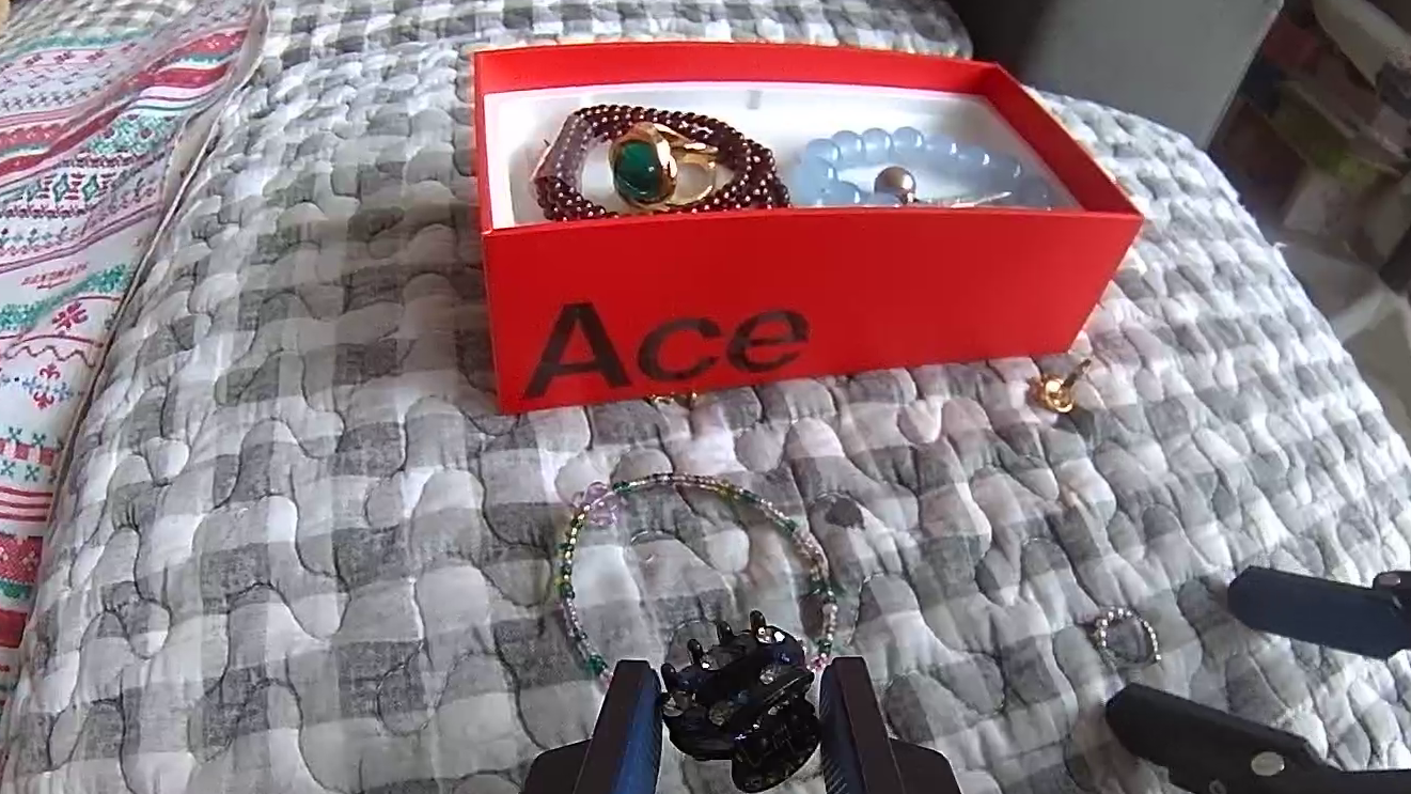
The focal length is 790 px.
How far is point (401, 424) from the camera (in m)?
0.18
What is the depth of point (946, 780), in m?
0.09
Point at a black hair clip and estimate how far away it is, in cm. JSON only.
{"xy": [737, 701], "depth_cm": 10.8}
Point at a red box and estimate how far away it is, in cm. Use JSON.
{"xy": [672, 300], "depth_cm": 17.8}
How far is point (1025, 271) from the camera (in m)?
0.20
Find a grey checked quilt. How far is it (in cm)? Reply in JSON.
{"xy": [293, 648], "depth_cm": 14.4}
